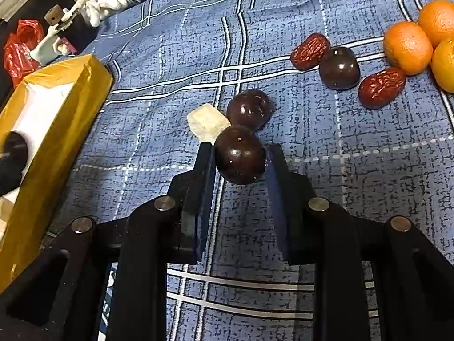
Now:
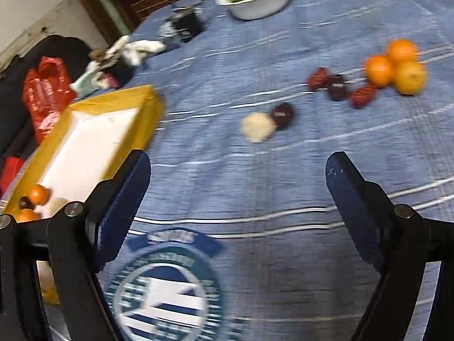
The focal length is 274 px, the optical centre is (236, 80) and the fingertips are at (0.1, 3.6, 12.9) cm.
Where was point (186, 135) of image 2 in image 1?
[126, 124]
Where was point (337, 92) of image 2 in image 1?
[340, 77]
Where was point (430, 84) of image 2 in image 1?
out of view
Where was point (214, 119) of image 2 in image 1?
[162, 104]
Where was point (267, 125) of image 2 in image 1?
[223, 125]
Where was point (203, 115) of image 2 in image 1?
[150, 96]
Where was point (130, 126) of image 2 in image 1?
[62, 109]
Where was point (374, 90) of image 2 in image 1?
[400, 78]
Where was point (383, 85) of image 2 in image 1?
[415, 71]
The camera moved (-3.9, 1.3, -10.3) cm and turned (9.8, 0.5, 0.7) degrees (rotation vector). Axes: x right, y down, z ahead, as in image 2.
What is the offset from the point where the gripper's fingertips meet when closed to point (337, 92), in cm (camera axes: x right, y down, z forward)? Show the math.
Match in image 1: (340, 77)
Lens distortion: small
Without the rotation = (340, 77) rotated by (-9.8, -0.5, -0.7) degrees = (339, 123)
Shift in y = 123 − 92 = 31 px
Pixels from centre = 123 − 80 = 43 px
Depth = (focal length × move down − pixels from centre × move ahead) ÷ shift = (274 × 1.3 − 43 × (-10.3)) ÷ 31 = (356.2 − (-442.9)) ÷ 31 = 799.1 ÷ 31 = 25.8 cm
Right of the camera ≈ 10.0 cm
Down from the camera ≈ 1.2 cm
Offset = (right, down, depth) − fingertips = (10.0, 1.2, 25.8) − (0.1, 3.6, 12.9) = (9.9, -2.4, 12.9) cm
Between the fingers? no
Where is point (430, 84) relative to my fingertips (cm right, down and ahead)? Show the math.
Match in image 1: out of view, so can't triangulate
Depth by eye ≈ 22.1 cm
Right of the camera ≈ 19.2 cm
Down from the camera ≈ 0.4 cm
Offset = (right, down, depth) − fingertips = (19.2, 0.4, 22.1) − (0.1, 3.6, 12.9) = (19.1, -3.2, 9.2) cm
Between the fingers? no
